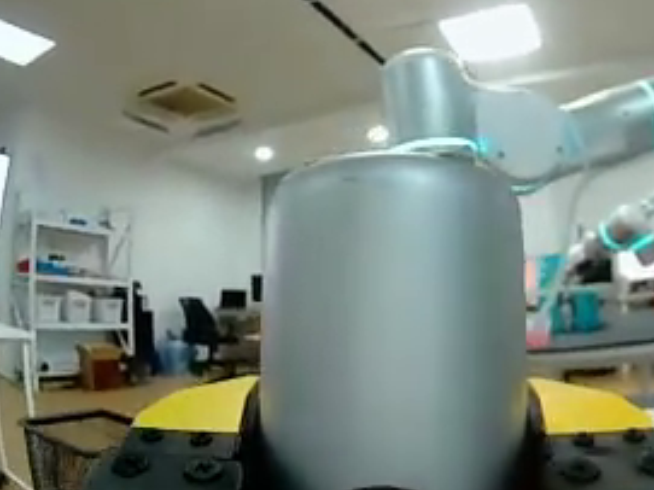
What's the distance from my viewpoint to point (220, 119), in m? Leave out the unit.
4.760
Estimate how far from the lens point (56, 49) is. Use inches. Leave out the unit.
128.8
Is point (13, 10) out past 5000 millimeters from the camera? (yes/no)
no
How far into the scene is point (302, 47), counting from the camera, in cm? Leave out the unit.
338.2
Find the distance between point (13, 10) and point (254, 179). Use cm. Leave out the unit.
408.7
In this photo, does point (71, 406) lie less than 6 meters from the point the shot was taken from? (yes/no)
yes
